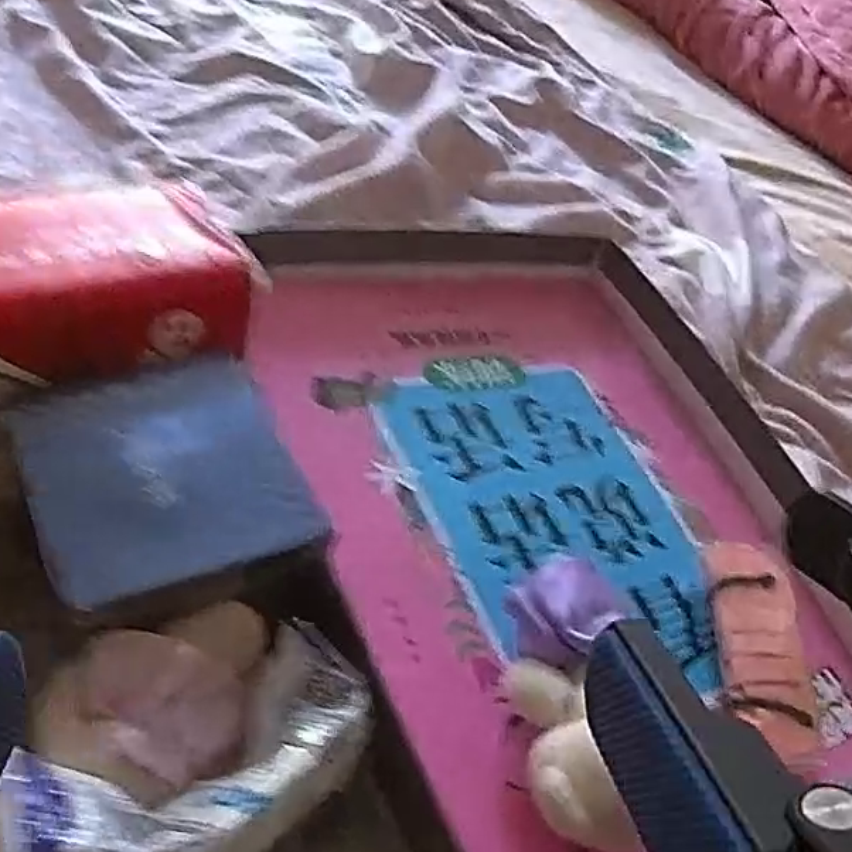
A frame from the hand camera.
Dragging the dark blue box @ (166, 484) to the left in the image: away from the centre or toward the centre?
away from the centre
With x growing to the right, is centre_x minus the dark blue box @ (166, 484)'s x less than zero?
no
